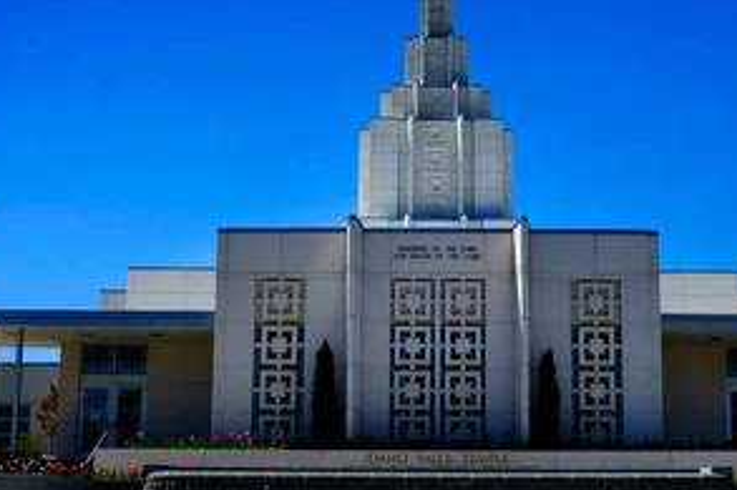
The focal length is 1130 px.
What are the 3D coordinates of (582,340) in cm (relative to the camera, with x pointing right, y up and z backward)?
(609, -271, -3184)

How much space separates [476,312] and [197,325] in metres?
8.06

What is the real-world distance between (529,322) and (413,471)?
21.6ft

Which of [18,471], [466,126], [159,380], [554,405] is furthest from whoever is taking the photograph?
[466,126]

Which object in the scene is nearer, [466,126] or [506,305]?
[506,305]

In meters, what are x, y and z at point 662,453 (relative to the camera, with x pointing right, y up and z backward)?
(7.43, -5.26, -27.94)

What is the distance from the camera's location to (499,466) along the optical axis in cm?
2823

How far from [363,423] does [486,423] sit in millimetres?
3468

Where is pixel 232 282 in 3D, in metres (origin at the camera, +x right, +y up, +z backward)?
(-3.84, -1.10, -32.57)

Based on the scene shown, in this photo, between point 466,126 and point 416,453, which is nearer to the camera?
point 416,453

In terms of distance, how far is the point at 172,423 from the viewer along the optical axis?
3616 cm

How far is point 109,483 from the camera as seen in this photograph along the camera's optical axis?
2456 cm

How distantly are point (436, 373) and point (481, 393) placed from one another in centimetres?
141

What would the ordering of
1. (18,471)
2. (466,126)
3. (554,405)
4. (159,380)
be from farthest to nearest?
1. (466,126)
2. (159,380)
3. (554,405)
4. (18,471)

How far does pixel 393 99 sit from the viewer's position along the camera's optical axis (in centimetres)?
4977

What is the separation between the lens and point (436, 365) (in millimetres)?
31866

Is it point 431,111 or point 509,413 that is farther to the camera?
point 431,111

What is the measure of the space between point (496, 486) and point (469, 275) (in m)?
10.3

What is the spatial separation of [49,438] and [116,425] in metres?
7.11

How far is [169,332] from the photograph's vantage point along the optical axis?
112 feet

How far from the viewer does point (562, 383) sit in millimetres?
31493

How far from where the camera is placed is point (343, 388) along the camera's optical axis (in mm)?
31795

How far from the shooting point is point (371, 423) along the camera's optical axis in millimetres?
31513
